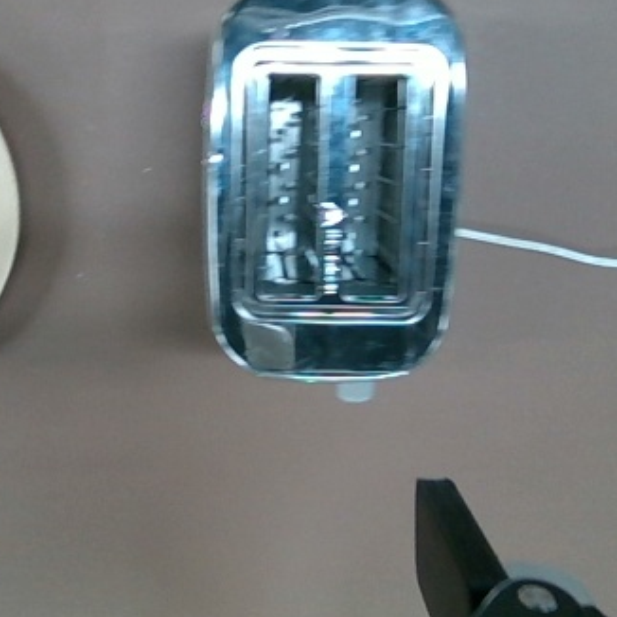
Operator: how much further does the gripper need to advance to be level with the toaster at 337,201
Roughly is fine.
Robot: Around 30cm.
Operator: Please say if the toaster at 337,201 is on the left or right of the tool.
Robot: Right.
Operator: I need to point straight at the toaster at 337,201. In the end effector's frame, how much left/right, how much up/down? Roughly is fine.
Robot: 7cm right, then 4cm up.
